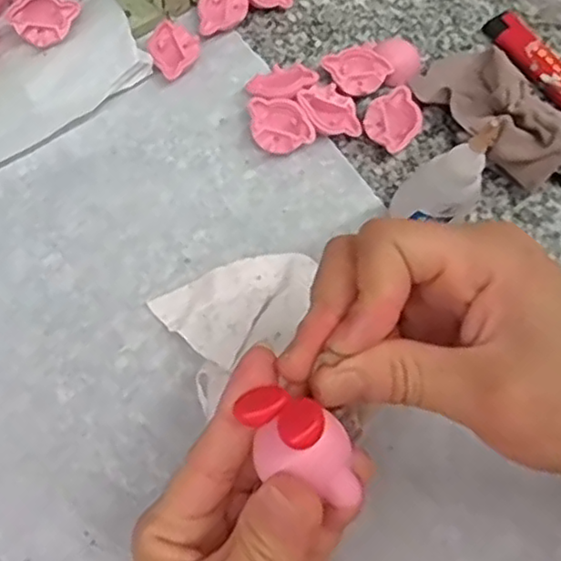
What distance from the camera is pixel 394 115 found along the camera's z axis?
35.3 centimetres

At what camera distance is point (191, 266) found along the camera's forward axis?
327mm

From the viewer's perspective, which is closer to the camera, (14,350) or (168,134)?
(14,350)

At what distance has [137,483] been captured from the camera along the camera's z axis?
0.293m

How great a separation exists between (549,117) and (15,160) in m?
0.276

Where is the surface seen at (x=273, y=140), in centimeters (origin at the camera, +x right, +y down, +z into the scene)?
(-0.4, -7.4, 34.2)

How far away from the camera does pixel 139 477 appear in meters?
0.294

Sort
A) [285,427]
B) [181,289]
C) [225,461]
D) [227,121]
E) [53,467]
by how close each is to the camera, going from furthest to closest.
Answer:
[227,121] → [181,289] → [53,467] → [225,461] → [285,427]

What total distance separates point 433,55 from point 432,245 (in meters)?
0.216

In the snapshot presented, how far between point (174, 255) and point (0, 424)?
4.37 inches

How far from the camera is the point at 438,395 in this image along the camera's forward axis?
8.27 inches

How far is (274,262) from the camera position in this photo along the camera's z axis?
1.071 ft

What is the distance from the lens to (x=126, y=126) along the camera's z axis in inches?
13.52

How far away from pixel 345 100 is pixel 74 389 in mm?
203

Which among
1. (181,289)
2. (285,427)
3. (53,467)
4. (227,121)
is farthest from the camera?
(227,121)

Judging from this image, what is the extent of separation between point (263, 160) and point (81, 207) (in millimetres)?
99

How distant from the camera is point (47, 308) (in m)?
0.309

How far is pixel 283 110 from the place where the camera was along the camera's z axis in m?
0.341

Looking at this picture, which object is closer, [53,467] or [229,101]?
[53,467]

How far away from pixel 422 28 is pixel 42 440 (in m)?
0.307

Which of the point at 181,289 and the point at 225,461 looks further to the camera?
the point at 181,289

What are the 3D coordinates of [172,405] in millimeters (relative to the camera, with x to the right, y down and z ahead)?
(-50, 56, 306)

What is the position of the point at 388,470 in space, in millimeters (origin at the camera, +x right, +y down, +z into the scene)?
(45, 80, 309)
